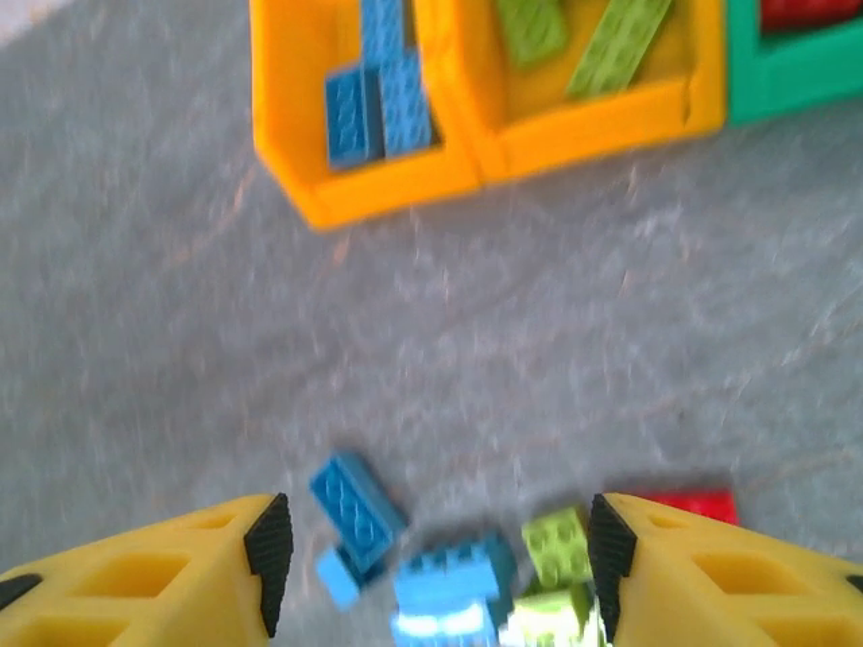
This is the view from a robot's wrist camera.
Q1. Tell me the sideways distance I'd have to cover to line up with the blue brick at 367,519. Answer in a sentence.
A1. With respect to the gripper tips, the lateral displacement of the blue brick at 367,519 is 4.3 cm to the left.

